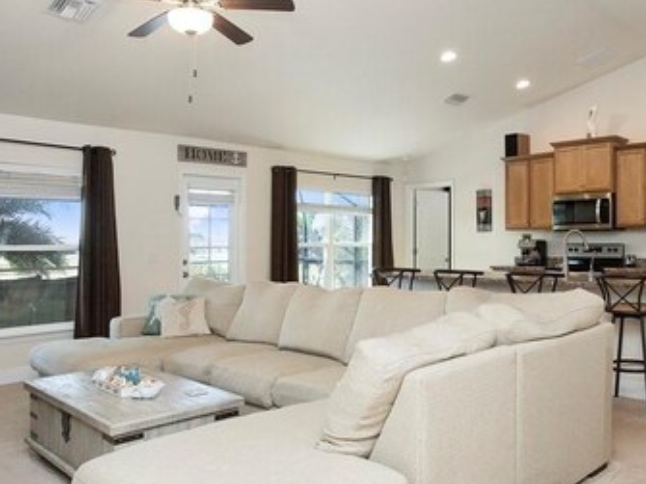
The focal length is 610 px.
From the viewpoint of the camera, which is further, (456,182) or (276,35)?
(456,182)

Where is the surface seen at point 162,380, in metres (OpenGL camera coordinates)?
(-0.89, -0.79, -3.58)

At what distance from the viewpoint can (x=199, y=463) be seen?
2.02 metres

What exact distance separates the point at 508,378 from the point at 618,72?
5.64 metres

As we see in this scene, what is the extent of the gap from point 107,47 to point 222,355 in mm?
2455

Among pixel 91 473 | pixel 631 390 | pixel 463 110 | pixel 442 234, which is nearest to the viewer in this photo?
pixel 91 473

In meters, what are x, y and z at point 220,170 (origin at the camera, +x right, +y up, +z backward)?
(-1.13, 0.81, -7.07)

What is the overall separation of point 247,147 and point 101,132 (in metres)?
1.70

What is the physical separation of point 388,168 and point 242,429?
22.6ft

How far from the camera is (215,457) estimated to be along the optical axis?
6.79 feet

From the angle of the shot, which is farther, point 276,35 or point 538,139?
point 538,139

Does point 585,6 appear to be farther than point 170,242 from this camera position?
No

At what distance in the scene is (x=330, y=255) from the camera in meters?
8.27

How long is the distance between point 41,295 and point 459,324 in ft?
15.5

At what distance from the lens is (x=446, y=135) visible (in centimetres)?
800

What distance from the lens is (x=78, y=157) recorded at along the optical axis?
6.01 meters

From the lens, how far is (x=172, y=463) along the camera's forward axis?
2.03 meters

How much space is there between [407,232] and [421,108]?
2.51 m

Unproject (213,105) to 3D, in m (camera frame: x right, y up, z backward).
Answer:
(-1.03, 1.31, -5.99)

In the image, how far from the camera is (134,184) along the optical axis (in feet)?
20.9

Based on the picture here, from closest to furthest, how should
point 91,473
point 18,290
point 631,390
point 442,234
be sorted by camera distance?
point 91,473
point 631,390
point 18,290
point 442,234

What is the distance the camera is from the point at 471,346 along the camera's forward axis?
7.48 feet

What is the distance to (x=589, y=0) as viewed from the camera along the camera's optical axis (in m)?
4.78
